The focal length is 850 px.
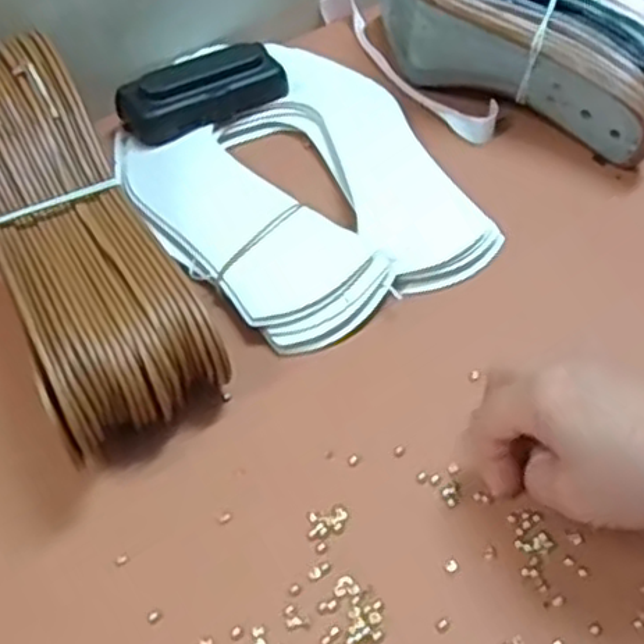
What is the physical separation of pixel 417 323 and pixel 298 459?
0.342ft

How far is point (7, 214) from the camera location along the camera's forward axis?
417mm

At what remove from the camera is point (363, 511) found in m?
0.384

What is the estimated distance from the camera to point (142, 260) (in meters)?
0.409

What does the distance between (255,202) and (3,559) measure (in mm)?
223

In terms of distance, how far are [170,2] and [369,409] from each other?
0.310 metres

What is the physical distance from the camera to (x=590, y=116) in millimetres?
513

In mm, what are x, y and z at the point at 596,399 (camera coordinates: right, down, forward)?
(105, 29, 321)

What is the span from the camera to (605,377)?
0.325 meters

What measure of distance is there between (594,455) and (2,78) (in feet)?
1.169

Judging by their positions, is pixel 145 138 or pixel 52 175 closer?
pixel 52 175

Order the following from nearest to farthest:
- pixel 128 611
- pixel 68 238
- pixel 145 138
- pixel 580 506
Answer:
1. pixel 580 506
2. pixel 128 611
3. pixel 68 238
4. pixel 145 138

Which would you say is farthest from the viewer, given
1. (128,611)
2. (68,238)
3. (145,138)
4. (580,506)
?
(145,138)

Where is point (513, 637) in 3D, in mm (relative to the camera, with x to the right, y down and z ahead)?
(77, 126, 347)

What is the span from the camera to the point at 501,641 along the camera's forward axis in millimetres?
346

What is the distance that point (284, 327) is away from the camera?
1.423 feet

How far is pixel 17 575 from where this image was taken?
14.52 inches

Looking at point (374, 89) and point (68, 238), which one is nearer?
point (68, 238)

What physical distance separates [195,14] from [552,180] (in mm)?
264

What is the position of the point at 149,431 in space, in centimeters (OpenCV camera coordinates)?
(-8.0, 5.1, 40.8)

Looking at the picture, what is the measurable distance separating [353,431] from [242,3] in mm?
336

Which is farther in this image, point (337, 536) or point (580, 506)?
point (337, 536)

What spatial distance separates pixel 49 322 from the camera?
1.250 ft
